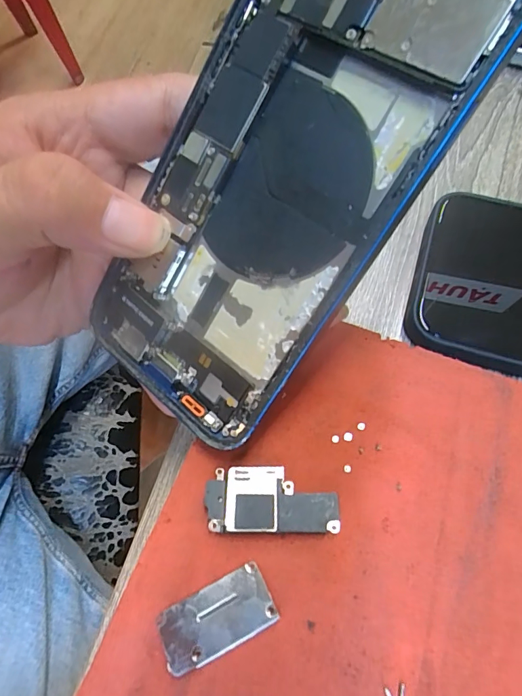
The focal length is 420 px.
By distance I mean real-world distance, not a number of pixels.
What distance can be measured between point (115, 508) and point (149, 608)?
14.59 inches

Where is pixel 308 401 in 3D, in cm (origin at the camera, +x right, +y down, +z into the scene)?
(1.5, 1.7, 13.6)

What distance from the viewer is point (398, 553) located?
4.68 inches

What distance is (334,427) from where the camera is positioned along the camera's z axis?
0.437 feet

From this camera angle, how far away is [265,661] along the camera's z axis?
0.111 meters

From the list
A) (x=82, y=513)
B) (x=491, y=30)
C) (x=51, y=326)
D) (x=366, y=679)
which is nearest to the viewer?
(x=491, y=30)

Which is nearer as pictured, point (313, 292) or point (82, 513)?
point (313, 292)

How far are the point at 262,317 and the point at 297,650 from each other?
0.295 ft

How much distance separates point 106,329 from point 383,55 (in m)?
0.113

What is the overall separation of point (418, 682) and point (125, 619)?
0.259 ft

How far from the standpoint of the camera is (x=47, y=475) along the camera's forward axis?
44.4cm

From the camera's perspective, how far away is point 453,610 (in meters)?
0.113

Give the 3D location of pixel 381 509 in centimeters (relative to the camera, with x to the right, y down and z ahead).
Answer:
(3.5, 4.7, 12.4)

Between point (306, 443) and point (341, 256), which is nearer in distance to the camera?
point (341, 256)

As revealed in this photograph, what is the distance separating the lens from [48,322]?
0.178 meters

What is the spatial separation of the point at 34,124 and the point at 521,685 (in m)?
0.204

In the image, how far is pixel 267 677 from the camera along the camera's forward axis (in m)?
0.110

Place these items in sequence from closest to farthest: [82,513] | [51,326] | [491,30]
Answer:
[491,30] < [51,326] < [82,513]

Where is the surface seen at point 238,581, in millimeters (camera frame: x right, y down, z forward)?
(-6, 65, 118)

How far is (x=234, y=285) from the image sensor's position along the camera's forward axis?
125 millimetres

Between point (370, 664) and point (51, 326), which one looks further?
point (51, 326)

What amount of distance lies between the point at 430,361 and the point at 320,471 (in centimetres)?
5.1

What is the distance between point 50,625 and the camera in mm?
321
